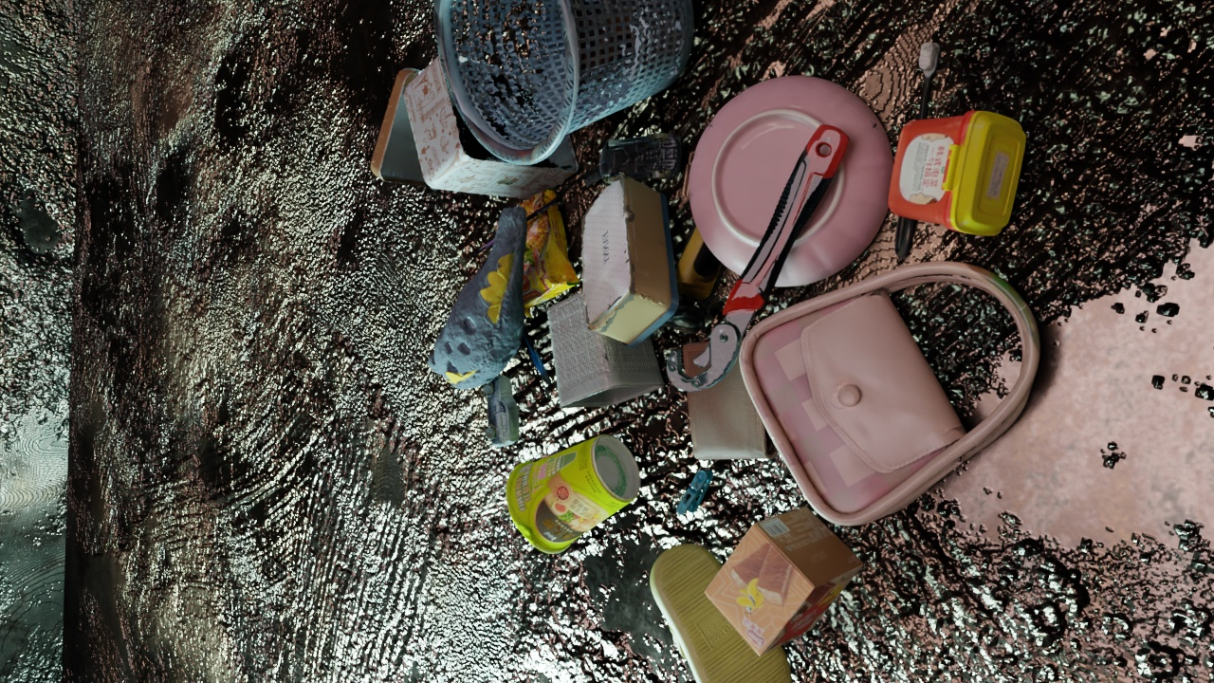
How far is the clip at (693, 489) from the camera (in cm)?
91.0
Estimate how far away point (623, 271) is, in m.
0.862
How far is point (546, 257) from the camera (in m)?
1.029
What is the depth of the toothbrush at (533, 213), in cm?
101.0
